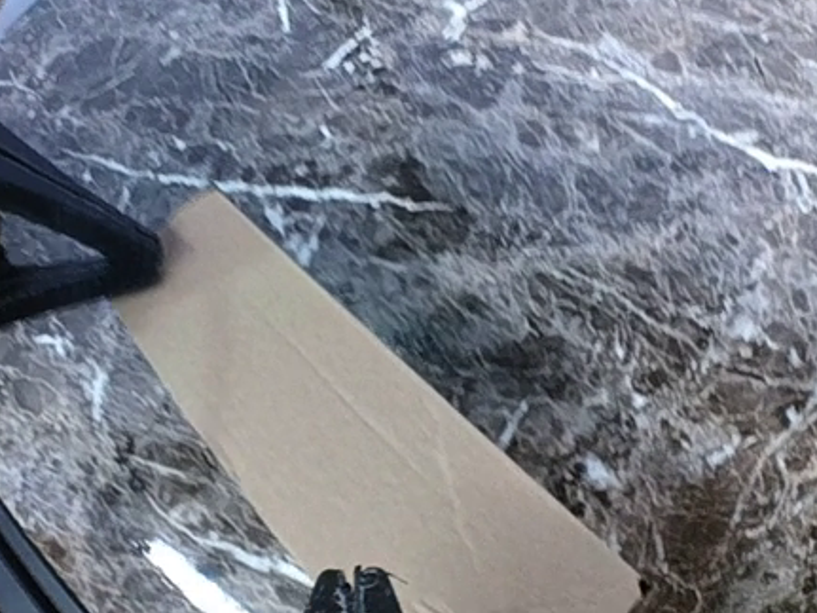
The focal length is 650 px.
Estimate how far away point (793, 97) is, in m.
0.26
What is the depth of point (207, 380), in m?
0.17
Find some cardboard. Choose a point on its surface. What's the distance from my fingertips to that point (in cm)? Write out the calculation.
Where the fingertips would meet: at (354, 594), depth ~ 9.4 cm
Cardboard: at (355, 462), depth ~ 15.2 cm
Ahead = object depth - fingertip depth = 15.2 - 9.4 = 5.8 cm
Right of the fingertips ~ 0.0 cm
Down from the fingertips ~ -0.4 cm
Distance = sqrt(ahead**2 + right**2 + down**2) = sqrt(5.8**2 + 0.0**2 + (-0.4)**2) = 5.8 cm
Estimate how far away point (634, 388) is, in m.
0.22
